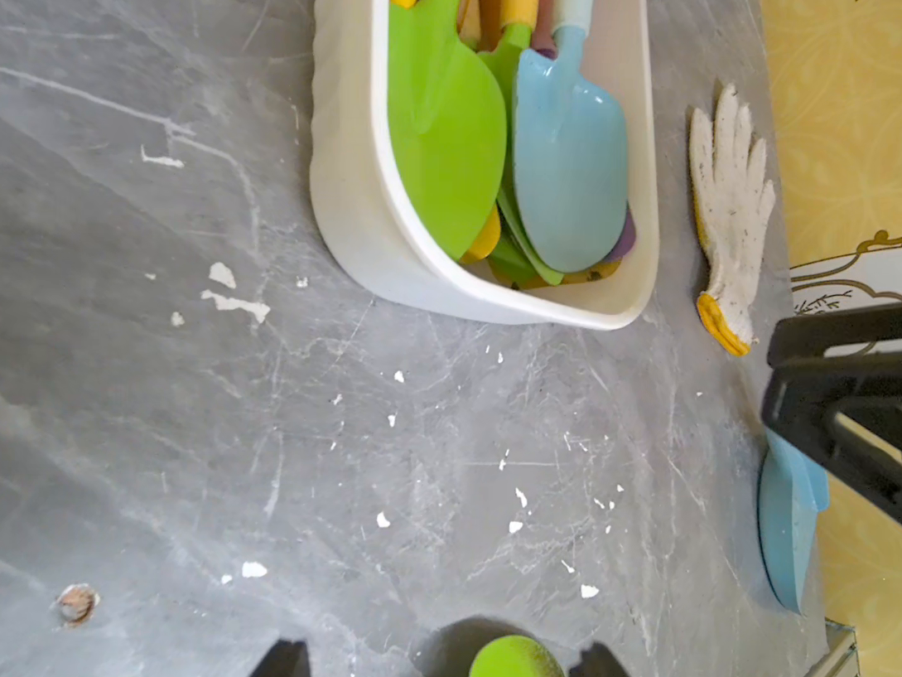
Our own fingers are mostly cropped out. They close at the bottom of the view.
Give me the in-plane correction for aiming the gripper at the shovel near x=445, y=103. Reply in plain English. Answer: Needs 0.7 centimetres to the right and 7.4 centimetres up to point at the shovel near x=445, y=103.
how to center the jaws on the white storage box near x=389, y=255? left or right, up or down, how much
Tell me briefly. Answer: Shift it 1.3 centimetres to the left and 3.4 centimetres up.
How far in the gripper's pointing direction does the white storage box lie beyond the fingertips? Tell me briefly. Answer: 11.6 centimetres forward.
